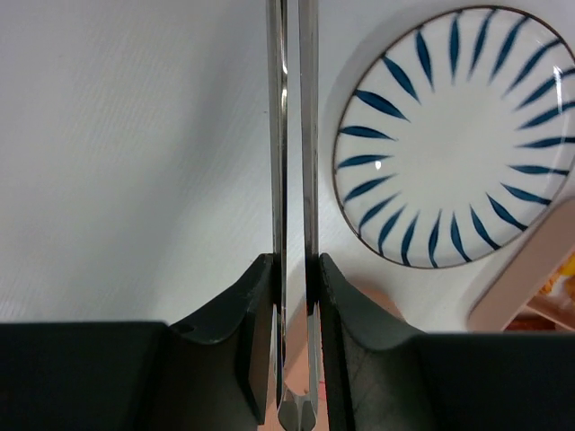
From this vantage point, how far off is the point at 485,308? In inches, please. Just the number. 13.7
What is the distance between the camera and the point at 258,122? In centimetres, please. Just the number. 25.6
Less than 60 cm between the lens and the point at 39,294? yes
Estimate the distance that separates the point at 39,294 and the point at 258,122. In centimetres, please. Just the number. 23.4
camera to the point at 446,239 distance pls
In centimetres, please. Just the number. 30.9
